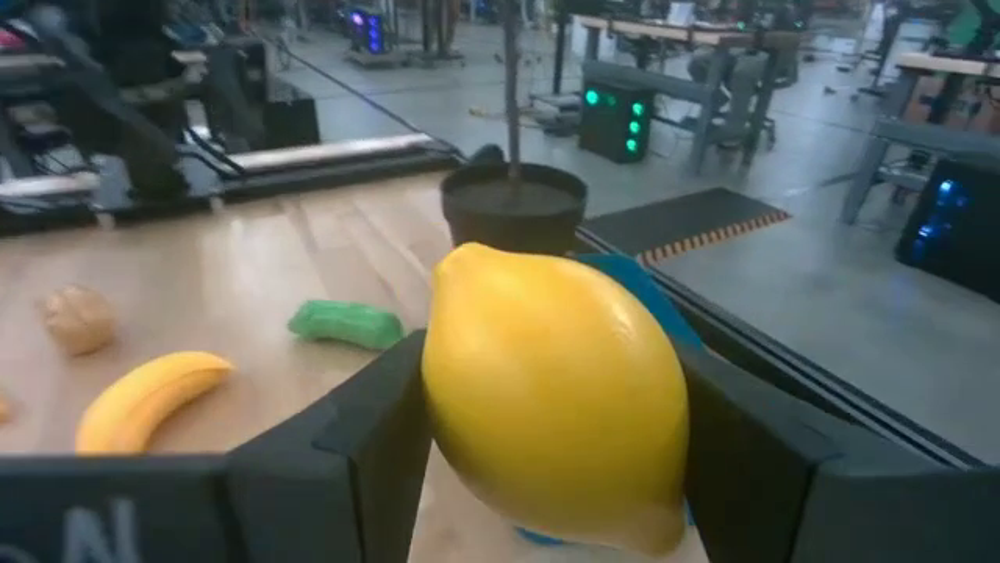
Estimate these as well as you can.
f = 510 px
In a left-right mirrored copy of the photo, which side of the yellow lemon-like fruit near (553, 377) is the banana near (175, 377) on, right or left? right
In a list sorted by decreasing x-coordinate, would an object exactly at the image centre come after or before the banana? before
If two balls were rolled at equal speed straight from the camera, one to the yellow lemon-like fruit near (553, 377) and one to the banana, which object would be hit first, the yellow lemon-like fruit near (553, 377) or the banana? the yellow lemon-like fruit
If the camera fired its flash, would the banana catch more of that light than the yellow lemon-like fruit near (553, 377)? no
